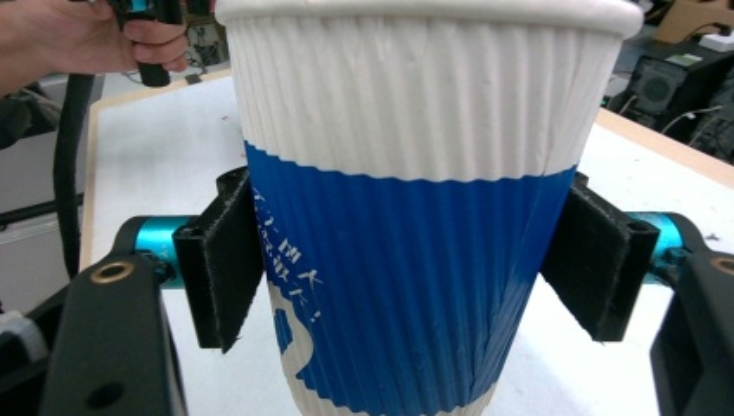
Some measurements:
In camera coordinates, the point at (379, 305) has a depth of 71 mm.
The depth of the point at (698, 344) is 61 mm.
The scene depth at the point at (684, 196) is 321 mm.
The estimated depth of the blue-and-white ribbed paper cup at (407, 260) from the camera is 66 mm.
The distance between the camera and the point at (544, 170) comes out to 65 mm.
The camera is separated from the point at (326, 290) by 73 mm.
